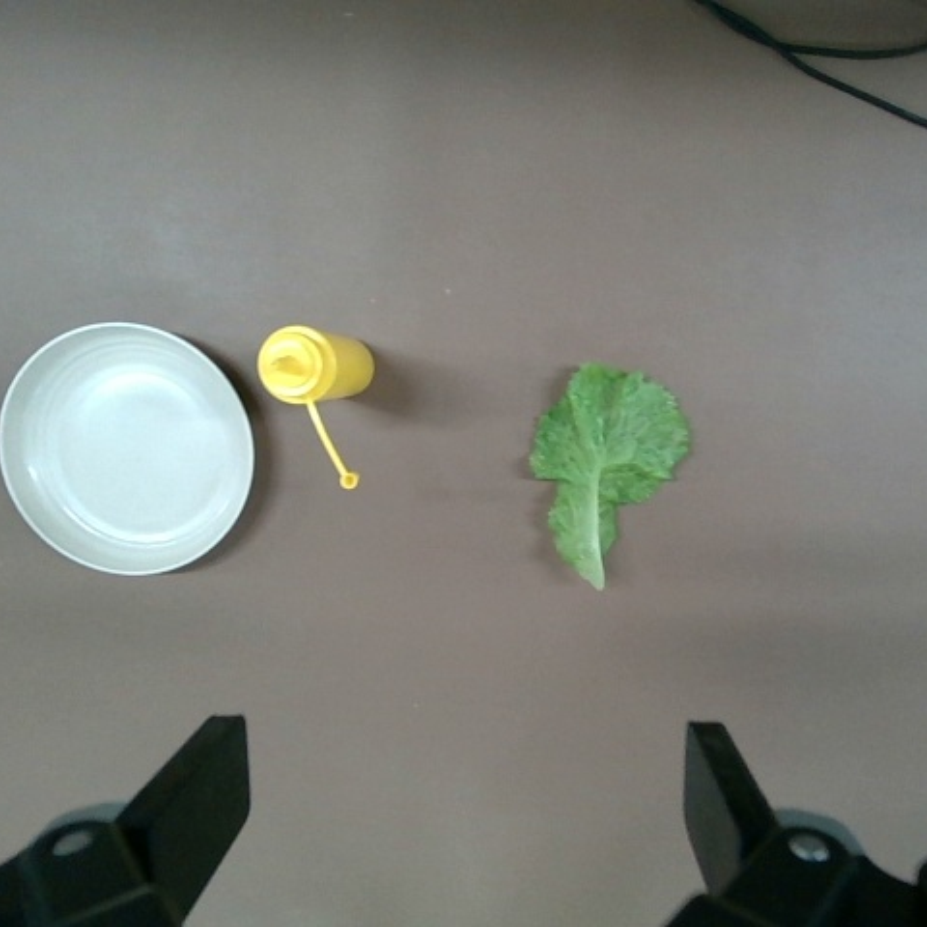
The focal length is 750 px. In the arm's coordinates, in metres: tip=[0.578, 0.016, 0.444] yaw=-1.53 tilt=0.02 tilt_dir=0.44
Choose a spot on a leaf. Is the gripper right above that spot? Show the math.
Leaf: pixel (615, 435)
Where the gripper would land: (507, 484)
Gap right in the picture: about 0.085 m
Gap up in the picture: about 0.041 m
Picture right, in the arm's axes = (cos(yaw), sin(yaw)) = (cos(-1.53), sin(-1.53)) = (0.041, -0.999)
Picture up, in the arm's axes = (-sin(yaw), cos(yaw)) = (0.999, 0.041)
Move = gap right * picture right + gap up * picture up = 0.085 * (0.041, -0.999) + 0.041 * (0.999, 0.041) = (0.044, -0.083) m
New position = tip + move = (0.578, 0.016) + (0.044, -0.083) = (0.622, -0.067) m
Length of the move = sqrt(0.044^2 + (-0.083)^2) = 0.094 m
Lined up (within 0.02 m)? 0.094 >= 0.02, so no
